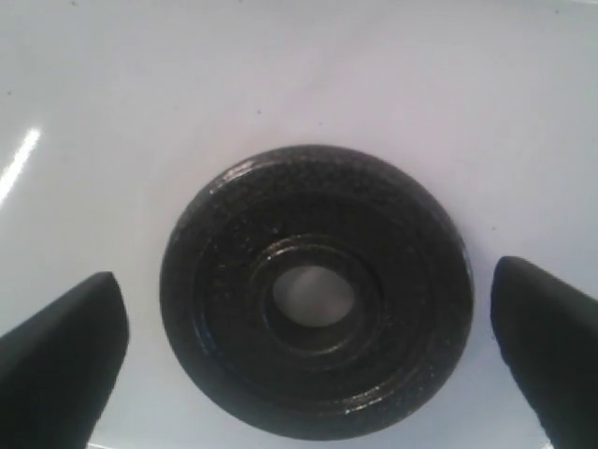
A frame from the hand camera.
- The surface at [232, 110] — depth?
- Approx. 137 mm
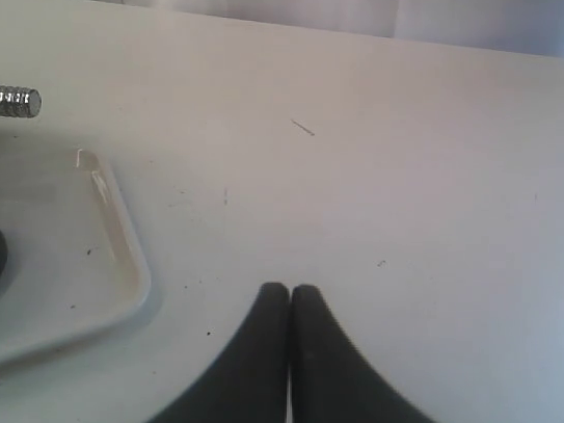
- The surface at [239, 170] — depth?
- Approx. 420 mm
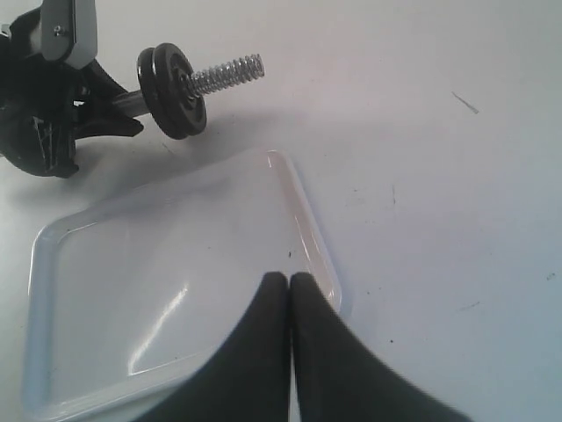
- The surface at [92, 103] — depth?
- Approx. 395 mm
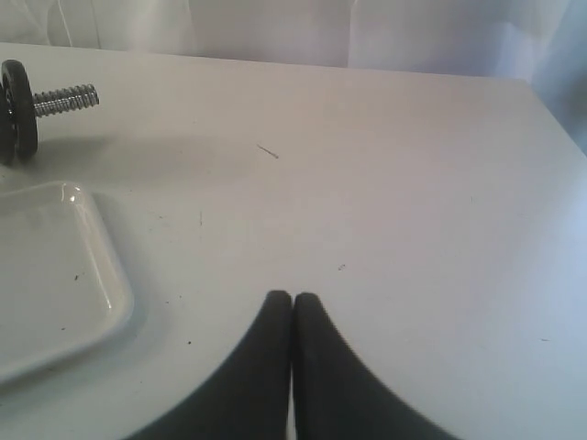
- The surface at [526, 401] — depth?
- Approx. 257 mm
